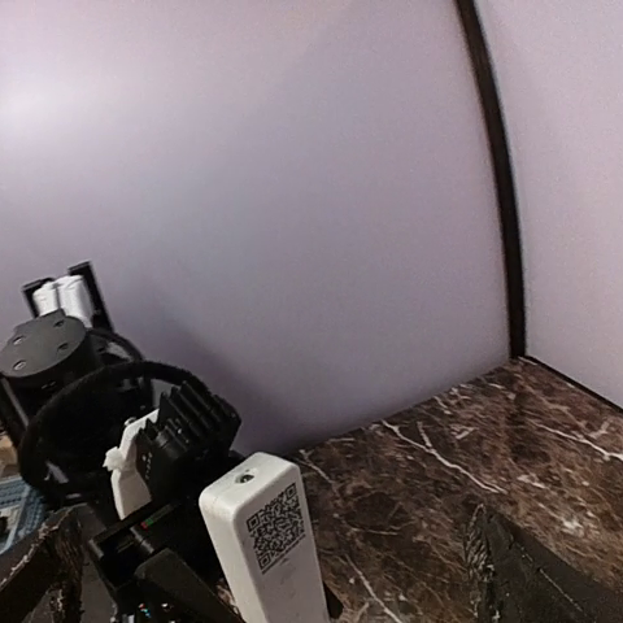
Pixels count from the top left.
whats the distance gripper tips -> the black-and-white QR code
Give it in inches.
2.3 inches in a straight line.

